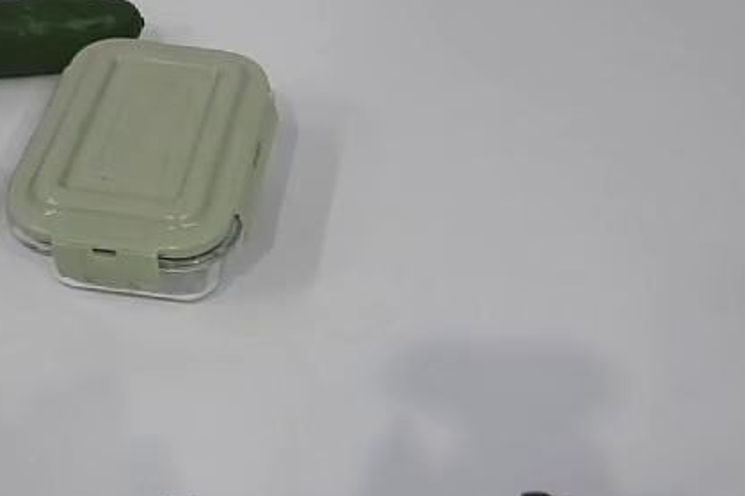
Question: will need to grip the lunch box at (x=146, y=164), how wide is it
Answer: About 10.9 centimetres

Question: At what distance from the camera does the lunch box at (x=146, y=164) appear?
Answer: About 39.9 centimetres

